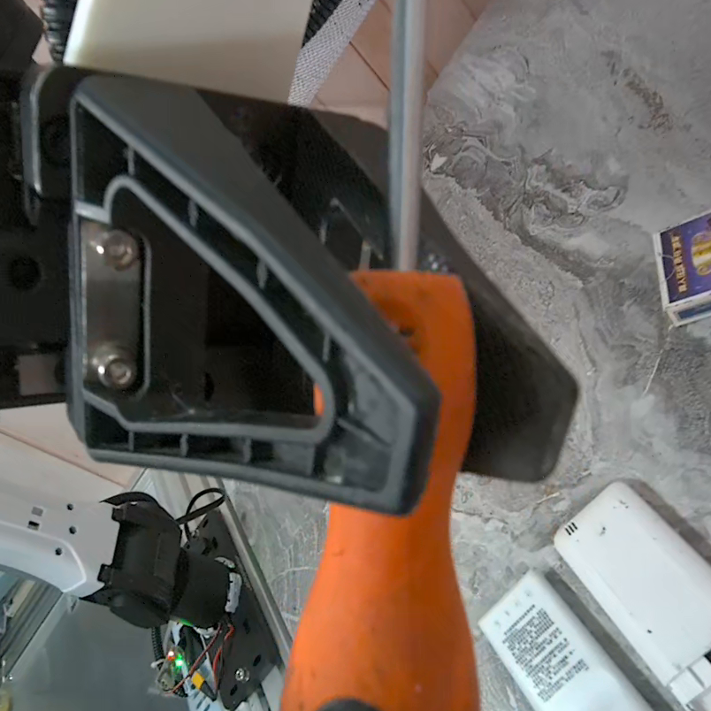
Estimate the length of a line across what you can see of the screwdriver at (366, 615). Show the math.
Actual size: about 2.3 cm
Opposite edges: (301, 615), (465, 615)
Size in pixels = 465 - 301 = 164 px
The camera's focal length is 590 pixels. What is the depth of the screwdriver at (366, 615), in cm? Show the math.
Depth = focal length * actual size / size in pixels = 590 * 2.3 / 164 = 8.3 cm
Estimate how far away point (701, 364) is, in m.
0.348
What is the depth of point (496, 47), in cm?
61.9
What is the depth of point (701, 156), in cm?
39.9
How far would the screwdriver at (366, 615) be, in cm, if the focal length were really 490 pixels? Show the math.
Depth = focal length * actual size / size in pixels = 490 * 2.3 / 164 = 6.9 cm
